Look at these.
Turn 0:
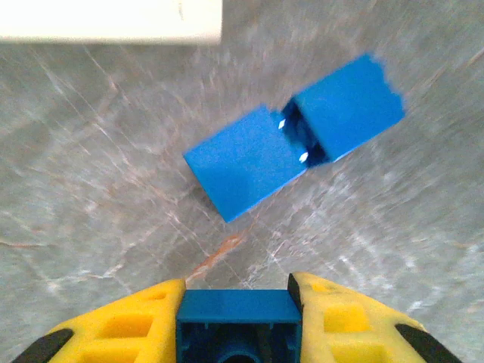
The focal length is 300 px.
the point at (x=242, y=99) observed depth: 5.9 inches.
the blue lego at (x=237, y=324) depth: 3.1 inches.
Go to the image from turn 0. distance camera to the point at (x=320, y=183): 5.9 inches.
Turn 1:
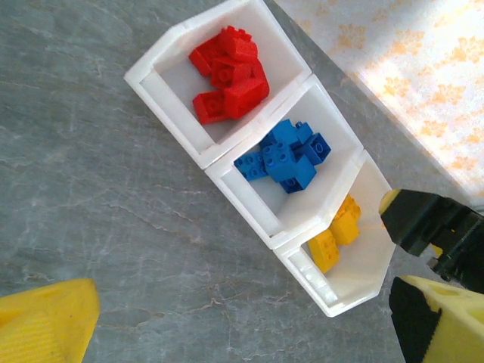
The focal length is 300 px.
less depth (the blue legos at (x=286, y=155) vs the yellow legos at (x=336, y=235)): The blue legos.
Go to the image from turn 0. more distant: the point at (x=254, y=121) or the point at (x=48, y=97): The point at (x=48, y=97).
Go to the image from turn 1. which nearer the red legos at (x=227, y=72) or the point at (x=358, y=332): The red legos at (x=227, y=72).
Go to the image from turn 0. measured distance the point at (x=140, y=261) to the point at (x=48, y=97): 3.5 inches.
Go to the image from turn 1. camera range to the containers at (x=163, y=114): 11.6 inches.
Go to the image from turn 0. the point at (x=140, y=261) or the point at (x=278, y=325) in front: The point at (x=278, y=325).
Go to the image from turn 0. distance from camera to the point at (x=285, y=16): 6.1 inches.
